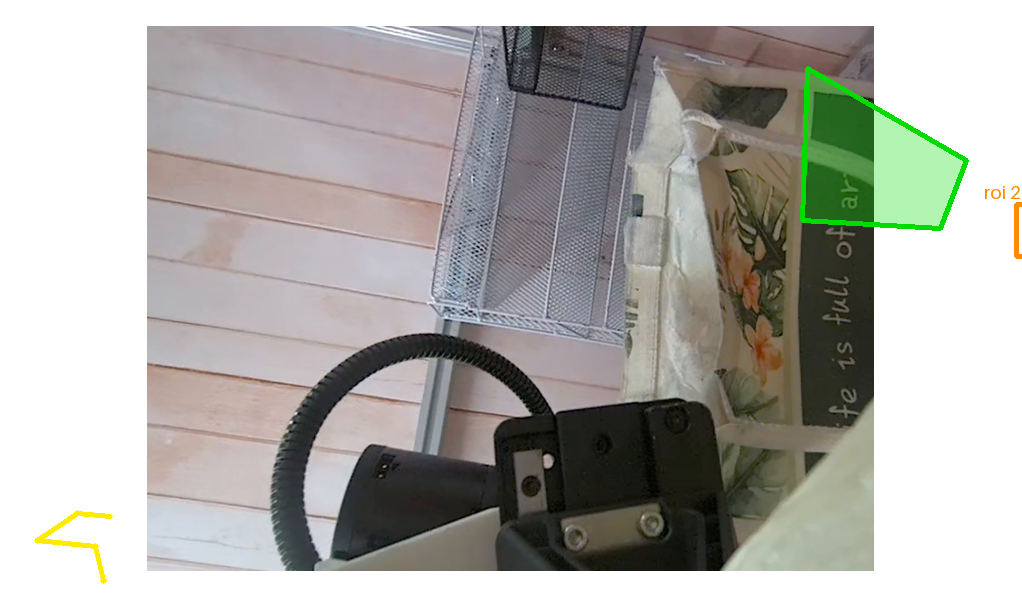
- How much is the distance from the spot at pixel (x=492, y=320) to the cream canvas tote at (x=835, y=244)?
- Best guess: 42.4 centimeters.
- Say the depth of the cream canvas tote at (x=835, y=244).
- The depth is 37.9 centimeters.
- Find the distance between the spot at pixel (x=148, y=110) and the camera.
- Roughly 86.6 centimeters.
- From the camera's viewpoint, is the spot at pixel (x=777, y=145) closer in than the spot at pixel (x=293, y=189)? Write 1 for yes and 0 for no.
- 1
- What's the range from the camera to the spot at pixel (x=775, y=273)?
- About 37.9 centimeters.
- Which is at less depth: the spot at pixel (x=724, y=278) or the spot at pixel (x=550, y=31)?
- The spot at pixel (x=724, y=278) is closest.
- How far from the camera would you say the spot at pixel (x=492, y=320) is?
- 72.7 centimeters or so.
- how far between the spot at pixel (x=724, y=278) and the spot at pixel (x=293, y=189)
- It's about 65.4 centimeters.
